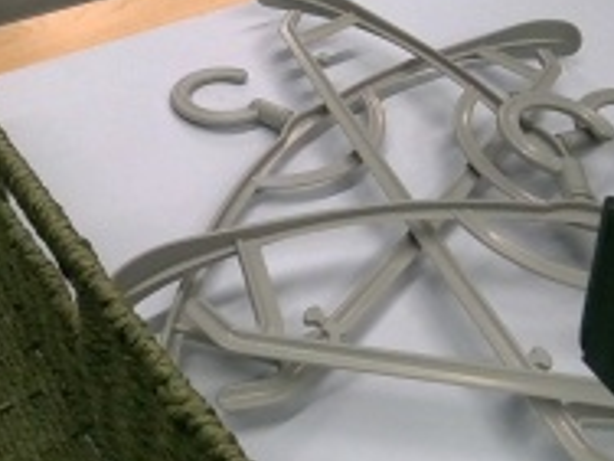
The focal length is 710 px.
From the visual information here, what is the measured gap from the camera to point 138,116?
41.6 centimetres

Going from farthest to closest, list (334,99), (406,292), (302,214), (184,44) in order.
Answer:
(184,44) → (334,99) → (302,214) → (406,292)

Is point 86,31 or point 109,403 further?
point 86,31

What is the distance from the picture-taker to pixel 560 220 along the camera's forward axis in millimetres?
376

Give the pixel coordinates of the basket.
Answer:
(1, 191)

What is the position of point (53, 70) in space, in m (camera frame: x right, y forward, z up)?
(-0.165, 0.439, 0.104)

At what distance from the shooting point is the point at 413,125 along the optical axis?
0.44 metres

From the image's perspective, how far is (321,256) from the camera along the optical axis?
1.160ft

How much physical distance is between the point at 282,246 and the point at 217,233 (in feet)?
0.14

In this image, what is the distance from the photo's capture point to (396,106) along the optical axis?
45.7 centimetres

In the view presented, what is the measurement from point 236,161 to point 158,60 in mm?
116

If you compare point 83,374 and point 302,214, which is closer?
point 83,374

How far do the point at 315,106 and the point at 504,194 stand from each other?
0.384ft

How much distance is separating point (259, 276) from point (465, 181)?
0.435 ft

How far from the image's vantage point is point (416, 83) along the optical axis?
47.5 centimetres

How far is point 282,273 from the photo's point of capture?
1.126 feet

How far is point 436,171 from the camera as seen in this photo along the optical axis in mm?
415

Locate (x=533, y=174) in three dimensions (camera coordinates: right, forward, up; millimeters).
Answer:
(126, 421, 32)
